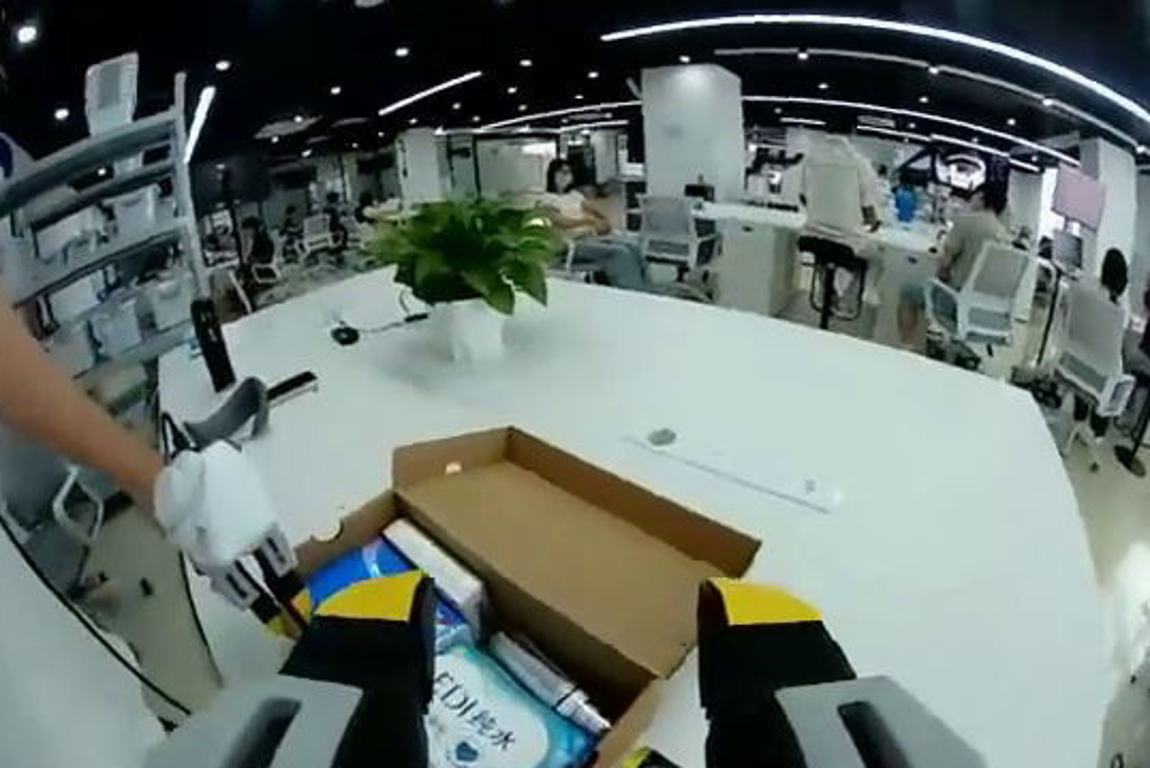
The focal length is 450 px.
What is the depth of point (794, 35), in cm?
307.5
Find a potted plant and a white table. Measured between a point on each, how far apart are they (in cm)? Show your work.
Potted plant: pixel (467, 266), depth: about 75.9 cm
White table: pixel (858, 416), depth: about 59.0 cm
Difference across the image: about 67.7 cm
Depth difference = 75.9 - 59.0 = 16.9 cm
Total distance = sqrt(difference across the image^2 + depth difference^2) = sqrt(67.7^2 + 16.9^2) = 69.8 cm
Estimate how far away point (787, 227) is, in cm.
262.1
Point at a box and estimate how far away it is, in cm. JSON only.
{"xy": [612, 597], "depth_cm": 30.0}
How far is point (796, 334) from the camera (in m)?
0.882
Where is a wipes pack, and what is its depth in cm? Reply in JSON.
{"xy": [484, 715], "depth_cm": 22.6}
